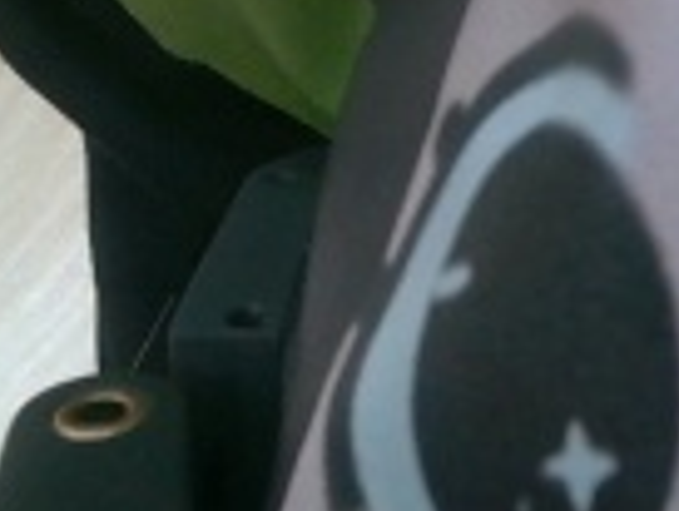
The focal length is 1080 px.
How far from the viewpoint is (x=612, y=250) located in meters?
0.054

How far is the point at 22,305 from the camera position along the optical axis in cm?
21.4

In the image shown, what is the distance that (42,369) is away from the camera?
21.0cm

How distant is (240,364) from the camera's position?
3.48 inches

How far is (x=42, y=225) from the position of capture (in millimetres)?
220

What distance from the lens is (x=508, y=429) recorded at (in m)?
0.055

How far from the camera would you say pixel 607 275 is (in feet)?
0.176
